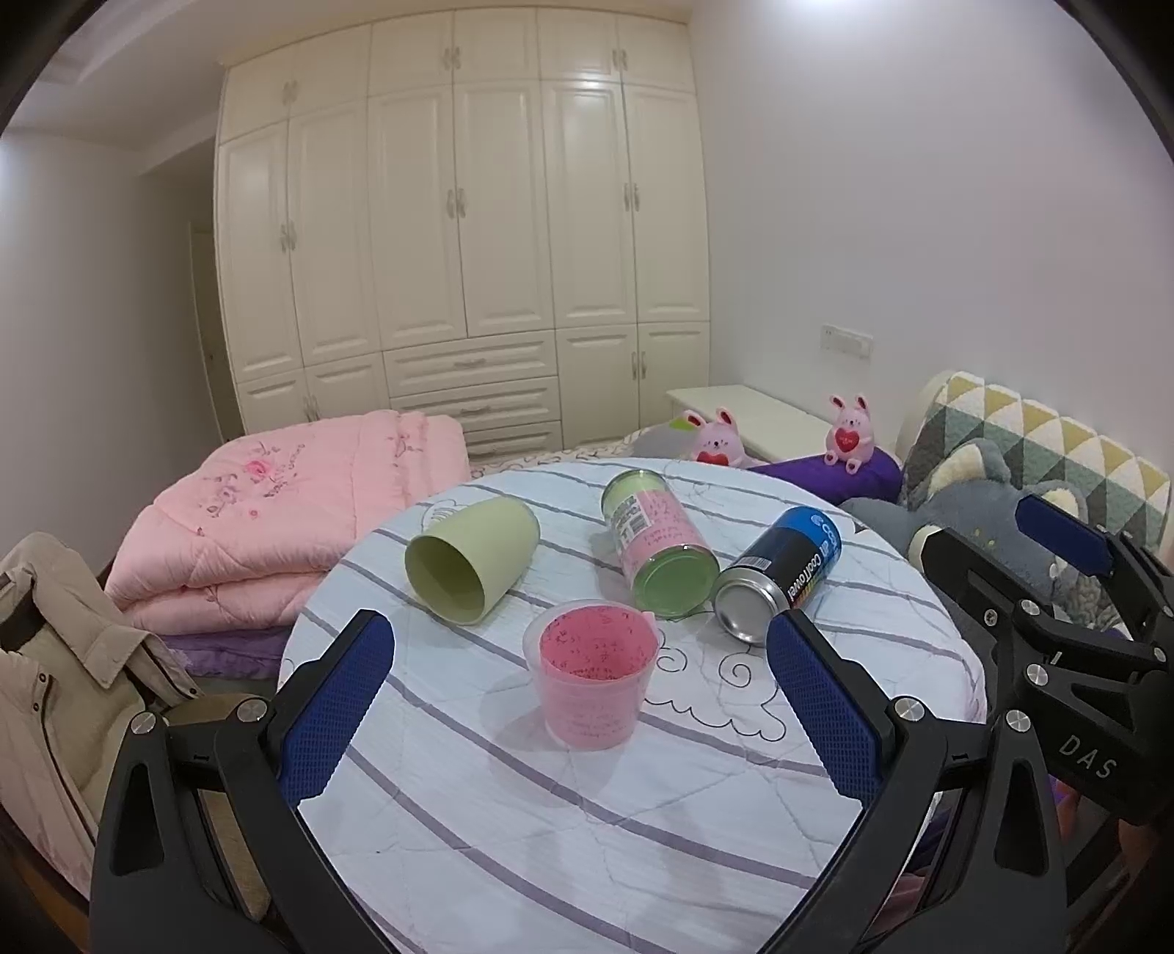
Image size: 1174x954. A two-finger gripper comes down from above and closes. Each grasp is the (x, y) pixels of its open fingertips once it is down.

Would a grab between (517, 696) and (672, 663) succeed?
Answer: Yes

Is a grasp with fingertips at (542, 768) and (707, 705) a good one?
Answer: No

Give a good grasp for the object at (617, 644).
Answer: [[510, 678], [673, 669]]

